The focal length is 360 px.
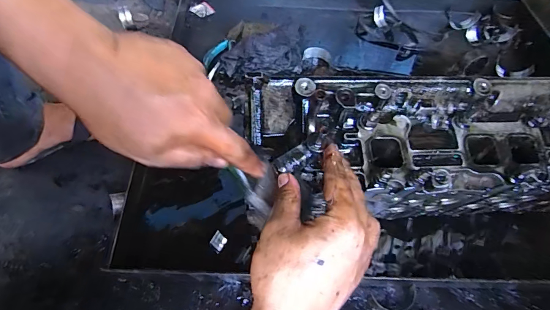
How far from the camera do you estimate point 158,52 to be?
0.26m

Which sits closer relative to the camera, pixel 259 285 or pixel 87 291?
pixel 259 285

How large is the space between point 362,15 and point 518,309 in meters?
0.69

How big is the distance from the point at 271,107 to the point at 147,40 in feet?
0.48

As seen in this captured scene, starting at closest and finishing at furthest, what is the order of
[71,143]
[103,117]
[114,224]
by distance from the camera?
[103,117]
[114,224]
[71,143]

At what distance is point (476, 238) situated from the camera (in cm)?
59.5

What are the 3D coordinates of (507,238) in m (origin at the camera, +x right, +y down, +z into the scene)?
(0.371, 0.132, 0.573)

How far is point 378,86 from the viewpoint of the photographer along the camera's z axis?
368 millimetres

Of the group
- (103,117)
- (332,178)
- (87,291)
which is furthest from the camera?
(87,291)

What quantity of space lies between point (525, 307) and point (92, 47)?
0.61 metres

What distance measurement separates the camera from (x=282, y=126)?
0.38m

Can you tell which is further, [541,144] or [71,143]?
[71,143]

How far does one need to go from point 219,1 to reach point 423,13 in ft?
1.68

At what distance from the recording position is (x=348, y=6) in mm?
890

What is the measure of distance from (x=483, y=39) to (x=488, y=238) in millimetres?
500

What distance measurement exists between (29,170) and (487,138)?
67.8cm

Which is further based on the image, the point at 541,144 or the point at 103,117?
the point at 541,144

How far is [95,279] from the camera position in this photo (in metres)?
0.51

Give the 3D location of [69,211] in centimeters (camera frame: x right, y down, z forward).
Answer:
(-32.3, 8.9, 56.4)

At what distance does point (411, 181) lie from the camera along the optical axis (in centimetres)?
35.2

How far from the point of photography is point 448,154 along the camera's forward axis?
1.221 ft

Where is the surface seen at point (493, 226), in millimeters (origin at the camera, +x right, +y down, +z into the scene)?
(356, 116, 584)

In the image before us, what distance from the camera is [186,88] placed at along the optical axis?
24.8 cm
